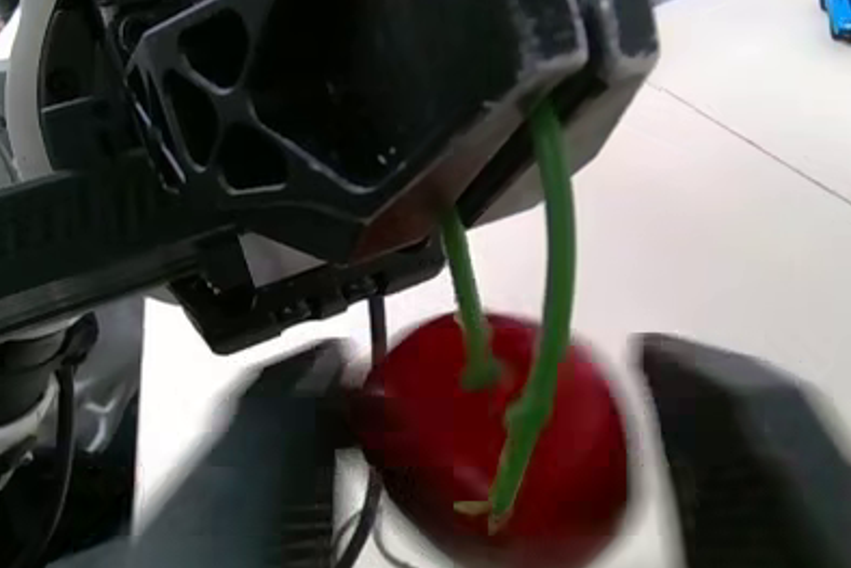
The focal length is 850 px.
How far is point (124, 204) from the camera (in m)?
0.103
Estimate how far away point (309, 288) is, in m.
0.112
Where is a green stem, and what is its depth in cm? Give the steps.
Position in the image: (484, 370)
Opposite edges: (459, 216), (483, 389)
Size in pixels = sqrt((483 - 459)**2 + (389 - 216)**2) = 175 px
Actual size ~ 1.6 cm
Depth = focal length * actual size / size in pixels = 850 * 1.6 / 175 = 7.8 cm
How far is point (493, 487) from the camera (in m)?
0.078
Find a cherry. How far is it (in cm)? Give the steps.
Position in the image: (430, 433)
Opposite edges: (403, 342), (606, 545)
Size in pixels = sqrt((606 - 403)**2 + (545 - 342)**2) = 287 px
Actual size ~ 2.8 cm
Depth = focal length * actual size / size in pixels = 850 * 2.8 / 287 = 8.3 cm
